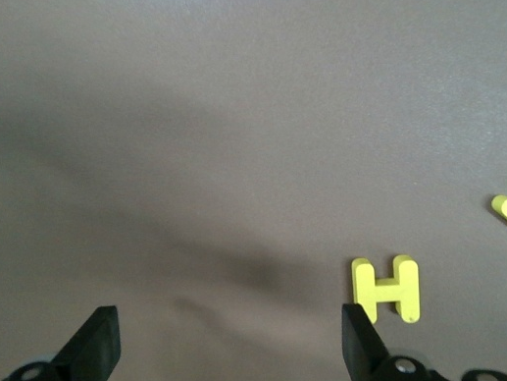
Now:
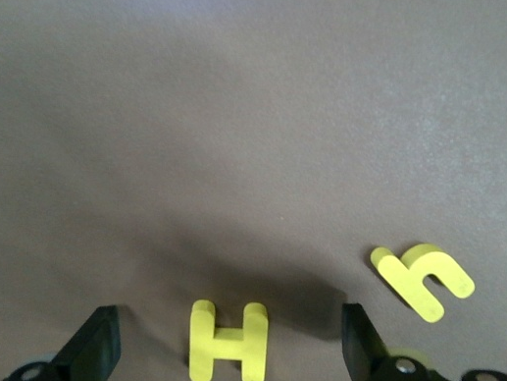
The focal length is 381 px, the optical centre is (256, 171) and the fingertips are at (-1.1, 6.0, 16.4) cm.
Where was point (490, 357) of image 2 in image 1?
out of view
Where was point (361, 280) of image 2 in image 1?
[486, 224]
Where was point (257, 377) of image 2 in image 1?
[414, 314]
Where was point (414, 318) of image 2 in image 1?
out of view
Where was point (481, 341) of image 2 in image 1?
out of view
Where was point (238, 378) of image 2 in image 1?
[398, 316]
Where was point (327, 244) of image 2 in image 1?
[452, 199]
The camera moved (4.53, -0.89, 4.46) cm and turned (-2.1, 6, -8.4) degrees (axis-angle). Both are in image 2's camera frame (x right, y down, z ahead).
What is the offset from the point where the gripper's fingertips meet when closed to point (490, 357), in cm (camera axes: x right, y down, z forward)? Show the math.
Same point in image 1: out of view, so can't triangulate
Depth by eye: about 15.3 cm
Right of the camera: about 9.6 cm
Down from the camera: about 7.6 cm
From the fingertips = (right, down, depth) - fingertips = (9.6, 7.6, 15.3) - (-1.1, 6.0, 16.4) = (10.7, 1.6, -1.1) cm
Is that point where the fingertips would close? no
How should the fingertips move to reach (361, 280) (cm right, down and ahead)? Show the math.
Same point in image 1: (486, 224)
Lens distortion: small
With the camera's turn undone = (486, 224) rotated by (2.1, -6, 8.4) degrees = (425, 236)
Shift in x = 425 - 361 = 64 px
Pixels from centre = 425 - 256 = 169 px
Depth = (focal length * move right - pixels from centre * move ahead) / shift = (381 * 4.53 - 169 * 4.46) / 64 = (1725.93 - 753.74) / 64 = 972.19 / 64 = 15.2 cm
Right of the camera = (x - centre x) * depth / focal length = (361 - 256) * 15.2 / 381 = 4.2 cm
Down from the camera = (y - centre y) * depth / focal length = (280 - 171) * 15.2 / 381 = 4.3 cm
From the fingertips = (right, down, depth) - fingertips = (4.2, 4.3, 15.2) - (-1.1, 6.0, 16.4) = (5.3, -1.7, -1.2) cm
Is that point where the fingertips would close? no
